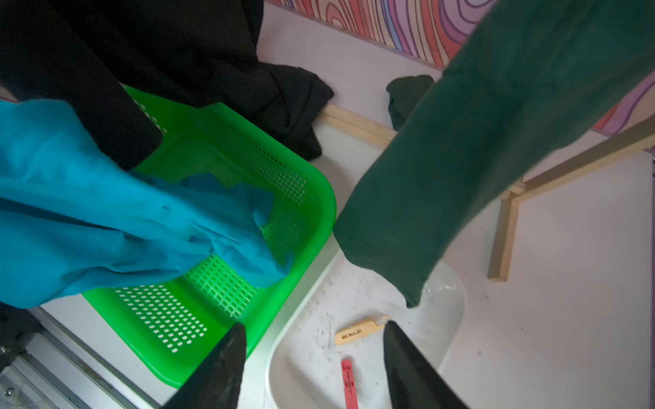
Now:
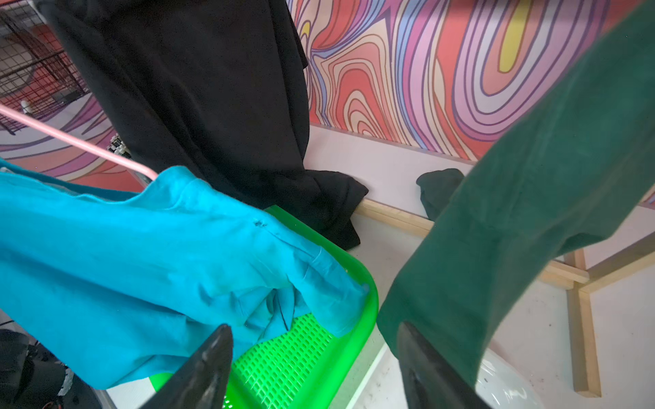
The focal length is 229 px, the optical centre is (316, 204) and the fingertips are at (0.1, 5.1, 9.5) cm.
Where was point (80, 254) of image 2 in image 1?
out of view
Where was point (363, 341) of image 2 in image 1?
[319, 247]
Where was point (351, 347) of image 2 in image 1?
[307, 253]
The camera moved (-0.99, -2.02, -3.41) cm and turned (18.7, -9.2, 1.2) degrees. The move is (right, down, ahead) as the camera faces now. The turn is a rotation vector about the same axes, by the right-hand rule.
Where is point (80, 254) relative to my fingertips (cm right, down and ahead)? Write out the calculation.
In image 1: out of view, so can't triangulate
Depth by eye ≈ 19.9 cm
Right of the camera ≈ -20.5 cm
Down from the camera ≈ 4.1 cm
Offset = (right, down, depth) - fingertips = (-20.5, 4.1, 19.9) - (0.1, 5.1, 9.5) = (-20.6, -1.0, 10.4) cm
Between the fingers? no
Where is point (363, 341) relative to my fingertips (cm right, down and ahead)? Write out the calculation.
In image 1: (319, 247)
Lens distortion: small
With the camera's turn undone = (319, 247) rotated by (-18.7, 9.2, -1.2) degrees = (361, 334)
Shift in y = 334 - 341 = -7 px, too small to triangulate
Depth by eye ≈ 28.0 cm
Right of the camera ≈ 5.8 cm
Down from the camera ≈ 15.6 cm
Offset = (right, down, depth) - fingertips = (5.8, 15.6, 28.0) - (0.1, 5.1, 9.5) = (5.7, 10.5, 18.5) cm
Between the fingers? no
